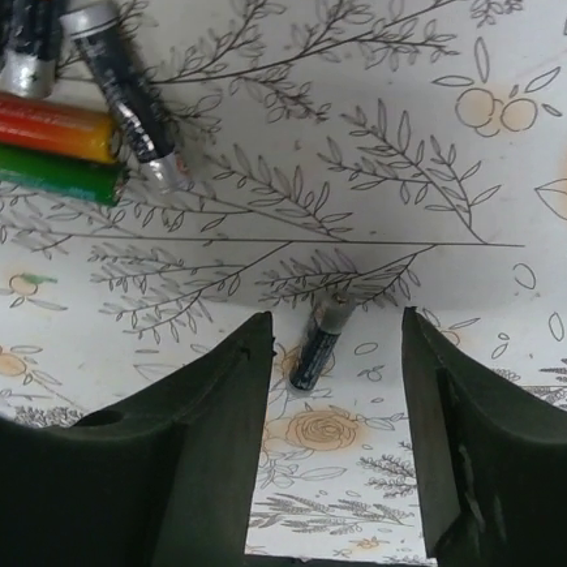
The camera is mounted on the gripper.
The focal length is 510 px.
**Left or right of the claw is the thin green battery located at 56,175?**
left

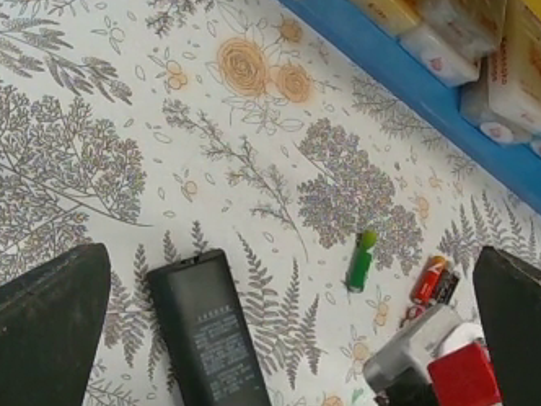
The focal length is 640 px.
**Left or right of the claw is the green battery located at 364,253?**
right

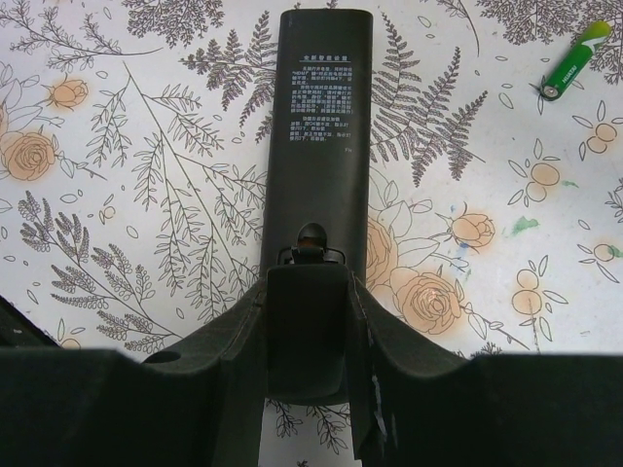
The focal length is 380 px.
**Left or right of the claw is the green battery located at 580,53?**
right

